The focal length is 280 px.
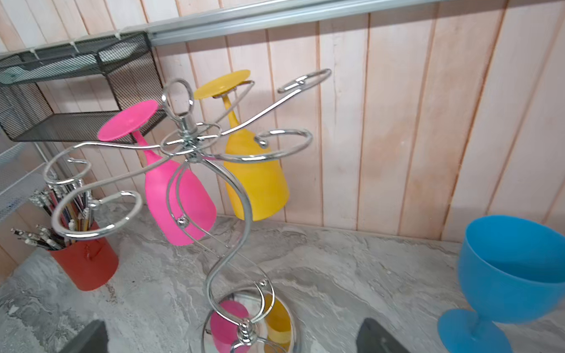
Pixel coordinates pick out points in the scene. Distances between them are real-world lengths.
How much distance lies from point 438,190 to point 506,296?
0.751ft

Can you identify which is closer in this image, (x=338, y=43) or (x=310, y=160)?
(x=338, y=43)

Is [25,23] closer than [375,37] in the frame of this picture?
No

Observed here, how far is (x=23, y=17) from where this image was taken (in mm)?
473

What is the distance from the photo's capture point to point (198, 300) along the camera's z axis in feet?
1.538

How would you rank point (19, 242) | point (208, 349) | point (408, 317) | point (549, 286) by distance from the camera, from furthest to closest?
point (19, 242), point (408, 317), point (208, 349), point (549, 286)

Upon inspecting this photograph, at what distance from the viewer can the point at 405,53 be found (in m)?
0.414

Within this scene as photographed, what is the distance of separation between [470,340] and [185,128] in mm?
437

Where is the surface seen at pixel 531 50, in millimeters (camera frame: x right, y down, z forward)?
(286, -140, 391)

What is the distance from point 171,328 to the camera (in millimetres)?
433

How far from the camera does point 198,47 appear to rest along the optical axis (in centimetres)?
45.9

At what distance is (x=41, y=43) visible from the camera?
0.498 m

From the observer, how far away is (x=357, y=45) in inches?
16.47

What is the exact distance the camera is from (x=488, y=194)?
50.1 cm

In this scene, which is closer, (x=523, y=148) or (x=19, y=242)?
(x=523, y=148)

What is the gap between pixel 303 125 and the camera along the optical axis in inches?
19.68

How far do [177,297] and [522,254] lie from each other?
0.474 m

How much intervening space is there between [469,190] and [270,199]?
334mm

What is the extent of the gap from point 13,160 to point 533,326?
93.9cm

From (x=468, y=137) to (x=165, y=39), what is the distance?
18.61 inches

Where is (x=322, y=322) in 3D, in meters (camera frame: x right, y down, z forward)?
(0.055, 0.204, 0.435)

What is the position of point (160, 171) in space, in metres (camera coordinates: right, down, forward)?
(-0.151, -0.006, 0.320)

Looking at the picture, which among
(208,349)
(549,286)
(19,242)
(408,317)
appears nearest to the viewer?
(549,286)
